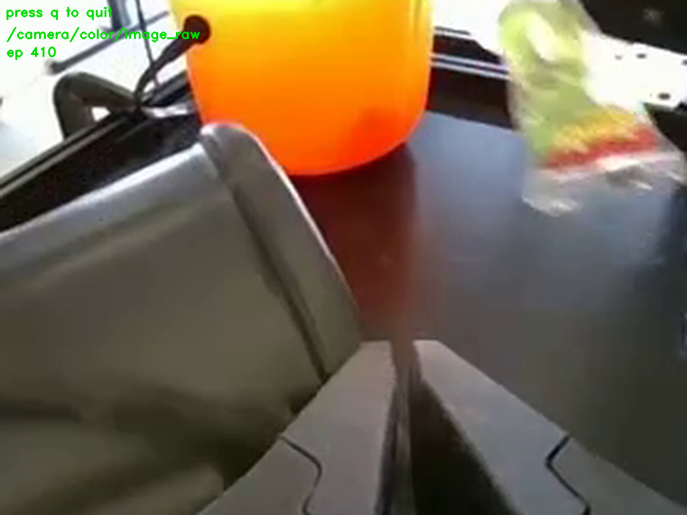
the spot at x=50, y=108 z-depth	99.0 inches
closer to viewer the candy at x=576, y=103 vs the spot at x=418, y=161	the candy at x=576, y=103
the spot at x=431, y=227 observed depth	16.8 inches
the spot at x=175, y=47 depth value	16.3 inches
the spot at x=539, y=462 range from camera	2.8 inches
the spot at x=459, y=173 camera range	18.3 inches
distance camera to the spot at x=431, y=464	3.2 inches
